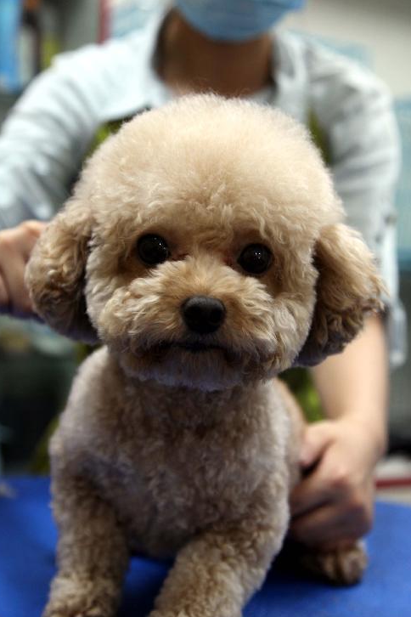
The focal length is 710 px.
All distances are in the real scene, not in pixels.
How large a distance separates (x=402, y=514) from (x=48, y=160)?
729mm

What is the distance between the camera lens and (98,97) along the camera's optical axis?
1079mm

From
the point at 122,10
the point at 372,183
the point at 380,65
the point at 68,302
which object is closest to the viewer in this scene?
the point at 68,302

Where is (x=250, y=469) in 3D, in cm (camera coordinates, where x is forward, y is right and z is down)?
(58, 4, 13)

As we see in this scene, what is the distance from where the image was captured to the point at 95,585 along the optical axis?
0.60 m

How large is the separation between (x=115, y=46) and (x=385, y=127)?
1.48ft

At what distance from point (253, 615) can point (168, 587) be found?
0.15m

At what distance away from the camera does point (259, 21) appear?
101cm

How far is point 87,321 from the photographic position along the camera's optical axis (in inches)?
23.2

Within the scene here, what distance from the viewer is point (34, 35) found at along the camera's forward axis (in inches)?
74.5

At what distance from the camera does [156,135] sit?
0.54 m

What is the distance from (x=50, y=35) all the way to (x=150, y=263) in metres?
1.61

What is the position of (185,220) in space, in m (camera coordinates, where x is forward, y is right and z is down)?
(0.50, -0.01, -0.06)

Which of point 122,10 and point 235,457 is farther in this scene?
point 122,10

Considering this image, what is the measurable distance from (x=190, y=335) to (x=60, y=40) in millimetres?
1708

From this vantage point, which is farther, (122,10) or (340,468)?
(122,10)

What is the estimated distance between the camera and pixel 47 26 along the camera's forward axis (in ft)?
6.28

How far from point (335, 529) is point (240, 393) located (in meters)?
0.26

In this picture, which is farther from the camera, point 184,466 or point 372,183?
point 372,183

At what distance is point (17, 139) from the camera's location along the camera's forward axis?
3.31 feet

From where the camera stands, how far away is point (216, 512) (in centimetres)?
59

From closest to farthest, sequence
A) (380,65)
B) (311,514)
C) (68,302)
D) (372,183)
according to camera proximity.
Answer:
1. (68,302)
2. (311,514)
3. (372,183)
4. (380,65)

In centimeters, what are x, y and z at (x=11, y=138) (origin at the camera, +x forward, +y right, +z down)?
(101, -28, -24)
